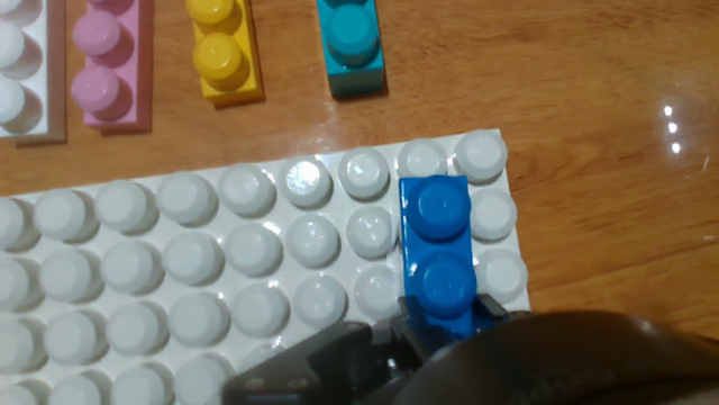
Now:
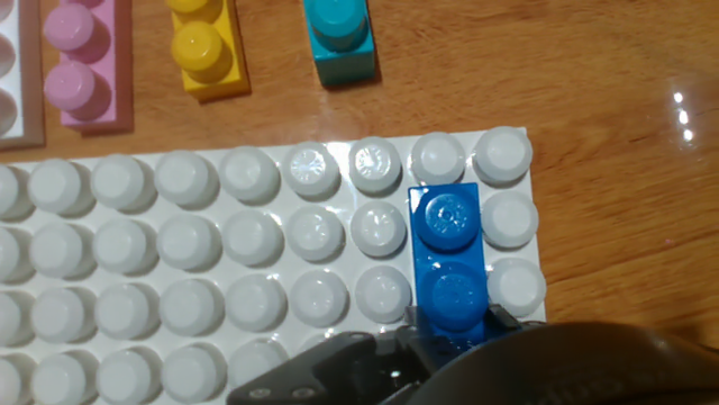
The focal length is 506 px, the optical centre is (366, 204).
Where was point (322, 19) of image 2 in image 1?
[338, 38]
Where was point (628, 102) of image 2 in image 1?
[618, 123]
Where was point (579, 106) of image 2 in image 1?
[572, 124]
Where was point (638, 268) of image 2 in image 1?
[621, 278]
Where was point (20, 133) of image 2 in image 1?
[44, 130]
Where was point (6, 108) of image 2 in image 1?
[32, 107]
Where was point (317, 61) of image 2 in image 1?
[330, 75]
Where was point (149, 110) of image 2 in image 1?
[168, 113]
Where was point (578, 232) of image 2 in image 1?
[566, 242]
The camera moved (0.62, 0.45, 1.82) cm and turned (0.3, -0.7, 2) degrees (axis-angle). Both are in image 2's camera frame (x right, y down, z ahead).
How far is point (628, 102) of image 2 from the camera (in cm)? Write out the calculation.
Match in image 1: (618, 123)
Lens distortion: small
With the camera's turn undone = (618, 123) rotated by (-0.3, 0.7, -2) degrees = (623, 116)
Disparity in y = 116 − 102 = 14 px
Pixels from centre = 116 − 204 = -88 px
Depth = (focal length × move down − pixels from centre × move ahead) ÷ disparity = (506 × 0.45 − (-88) × 1.82) ÷ 14 = (227.7 − (-160.16)) ÷ 14 = 387.86 ÷ 14 = 27.7 cm
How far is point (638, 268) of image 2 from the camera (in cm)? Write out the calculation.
Match in image 1: (621, 278)
Lens distortion: small
With the camera's turn undone = (621, 278) rotated by (-0.3, 0.7, -2) degrees = (631, 272)
Disparity in x = 631 − 638 = -7 px, too small to triangulate
Depth by eye ≈ 27.2 cm
